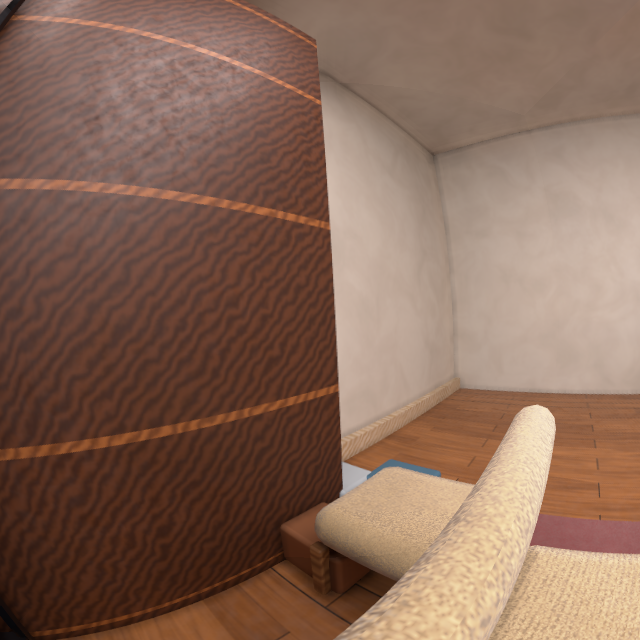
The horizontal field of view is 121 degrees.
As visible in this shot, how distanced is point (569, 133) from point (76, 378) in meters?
3.942

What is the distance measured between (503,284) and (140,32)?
130.11 inches

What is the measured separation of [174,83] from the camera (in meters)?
0.621

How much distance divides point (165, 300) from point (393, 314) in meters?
1.822

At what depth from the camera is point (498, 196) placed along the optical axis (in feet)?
8.607

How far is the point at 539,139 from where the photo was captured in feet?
7.127

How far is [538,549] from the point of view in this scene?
29.0 cm

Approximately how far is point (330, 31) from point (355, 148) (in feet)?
3.026

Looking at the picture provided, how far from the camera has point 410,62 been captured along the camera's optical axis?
1626 millimetres

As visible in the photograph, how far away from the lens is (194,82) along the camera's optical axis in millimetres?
665

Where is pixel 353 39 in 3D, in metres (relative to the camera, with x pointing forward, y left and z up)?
(1.428, -0.229, 1.915)

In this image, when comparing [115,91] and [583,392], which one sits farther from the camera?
[583,392]

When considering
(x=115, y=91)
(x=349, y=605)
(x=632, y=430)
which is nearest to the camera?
(x=115, y=91)

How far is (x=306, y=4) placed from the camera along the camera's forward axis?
3.627 feet

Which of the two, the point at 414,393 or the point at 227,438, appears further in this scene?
the point at 414,393

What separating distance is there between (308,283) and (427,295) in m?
1.983

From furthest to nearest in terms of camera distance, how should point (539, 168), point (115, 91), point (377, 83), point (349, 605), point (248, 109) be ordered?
point (539, 168) → point (377, 83) → point (248, 109) → point (349, 605) → point (115, 91)

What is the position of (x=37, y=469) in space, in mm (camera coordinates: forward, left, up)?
(391, 611, -323)

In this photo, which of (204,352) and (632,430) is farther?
(632,430)

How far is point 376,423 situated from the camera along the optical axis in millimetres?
1962

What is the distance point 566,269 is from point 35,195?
11.400 ft

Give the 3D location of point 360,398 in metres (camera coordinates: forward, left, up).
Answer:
(1.917, -0.264, -0.512)

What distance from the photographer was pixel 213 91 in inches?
28.10
